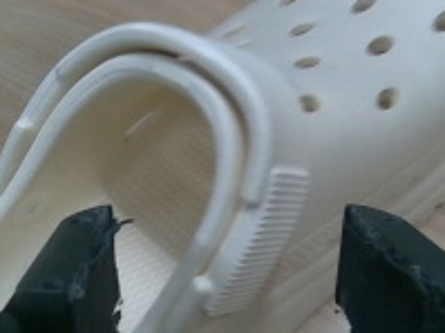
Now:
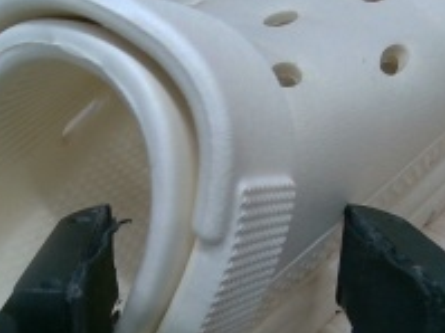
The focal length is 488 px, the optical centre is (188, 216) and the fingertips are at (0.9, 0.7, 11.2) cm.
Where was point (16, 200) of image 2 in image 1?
[85, 184]
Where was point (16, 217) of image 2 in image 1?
[82, 199]
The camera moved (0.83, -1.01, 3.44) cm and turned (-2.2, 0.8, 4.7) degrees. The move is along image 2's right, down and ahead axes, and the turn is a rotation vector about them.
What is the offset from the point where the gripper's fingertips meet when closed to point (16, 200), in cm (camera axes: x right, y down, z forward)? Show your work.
Match in image 1: (85, 184)
Lens distortion: small
Corrected for the turn = (85, 184) rotated by (2.2, -0.8, -4.7) degrees = (74, 174)
Parallax in x = 74 - 16 = 58 px
Pixels from centre = 74 - 188 = -114 px
Depth = (focal length * move right - pixels from centre * move ahead) / parallax = (488 * 0.83 - (-114) * 3.44) / 58 = (405.04 - (-392.16)) / 58 = 797.2 / 58 = 13.7 cm
Right of the camera = (x - centre x) * depth / focal length = (16 - 188) * 13.7 / 488 = -4.8 cm
Down from the camera = (y - centre y) * depth / focal length = (200 - 216) * 13.7 / 488 = -0.4 cm
Offset = (right, down, depth) - fingertips = (-4.8, -0.4, 13.7) - (0.9, 0.7, 11.2) = (-5.7, -1.1, 2.5) cm
Would closing now pinch that exact spot? no
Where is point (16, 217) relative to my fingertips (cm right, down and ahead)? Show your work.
Match in image 1: (82, 199)
Lens distortion: small
Corrected for the turn = (82, 199) rotated by (2.2, -0.8, -4.7) degrees = (73, 189)
Parallax in x = 73 - 16 = 57 px
Pixels from centre = 73 - 188 = -115 px
Depth = (focal length * move right - pixels from centre * move ahead) / parallax = (488 * 0.83 - (-115) * 3.44) / 57 = (405.04 - (-395.6)) / 57 = 800.64 / 57 = 14.0 cm
Right of the camera = (x - centre x) * depth / focal length = (16 - 188) * 14.0 / 488 = -4.9 cm
Down from the camera = (y - centre y) * depth / focal length = (217 - 216) * 14.0 / 488 = 0.0 cm
Offset = (right, down, depth) - fingertips = (-4.9, 0.0, 14.0) - (0.9, 0.7, 11.2) = (-5.8, -0.7, 2.8) cm
Would closing now pinch that exact spot? no
